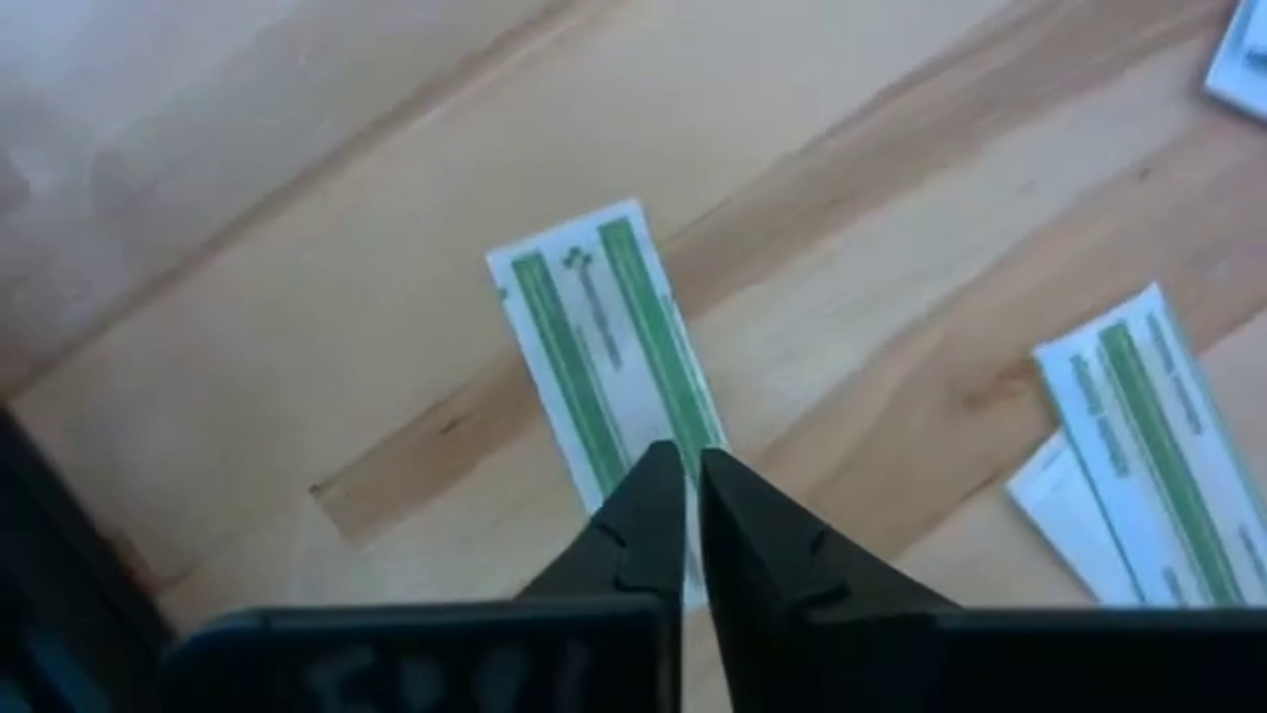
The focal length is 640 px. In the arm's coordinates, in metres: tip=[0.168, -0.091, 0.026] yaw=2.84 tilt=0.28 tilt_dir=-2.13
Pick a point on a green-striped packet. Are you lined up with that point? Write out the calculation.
Green-striped packet: at (604, 343)
Going straight down, the gripper lands at: (675, 438)
Offset right in the picture ≈ -0.015 m
Offset up in the picture ≈ 0.021 m
Picture right, in the arm's axes = (cos(yaw), sin(yaw)) = (cos(2.84), sin(2.84)) = (-0.955, 0.297)
Picture up, in the arm's axes = (-sin(yaw), cos(yaw)) = (-0.297, -0.955)
Move = offset right × picture right + offset up × picture up = -0.015 × (-0.955, 0.297) + 0.021 × (-0.297, -0.955) = (0.008, -0.025) m
Target = tip + move = (0.168, -0.091) + (0.008, -0.025) = (0.176, -0.116) m
Length of the move = √(0.008² + (-0.025)²) = 0.026 m
Lined up (within 0.02 m)? 0.026 ≥ 0.02, so no
